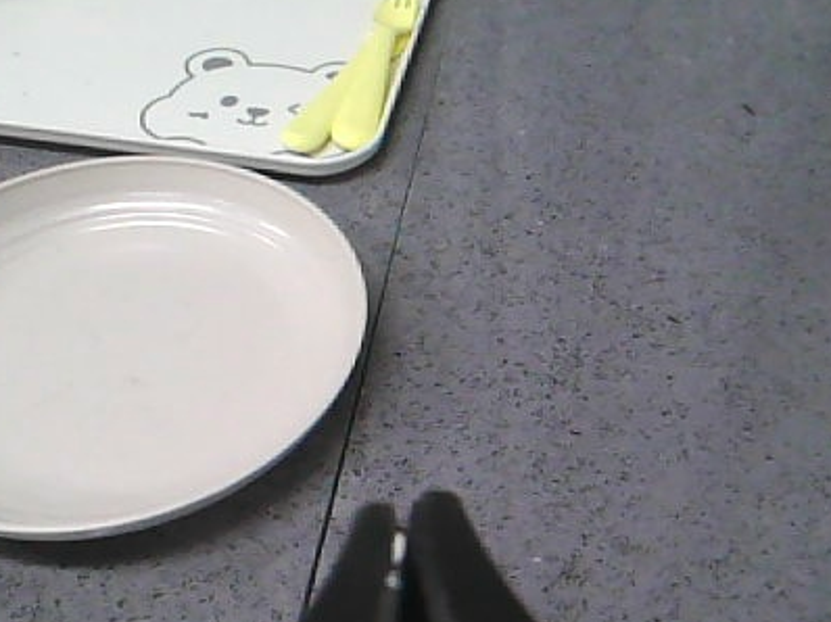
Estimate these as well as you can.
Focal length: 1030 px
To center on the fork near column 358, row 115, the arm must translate left.
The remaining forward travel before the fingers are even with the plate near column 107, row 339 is 11.2 inches.
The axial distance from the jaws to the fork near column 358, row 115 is 16.5 inches.
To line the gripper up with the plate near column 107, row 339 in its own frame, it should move 4.9 inches to the left and 3.6 inches down.
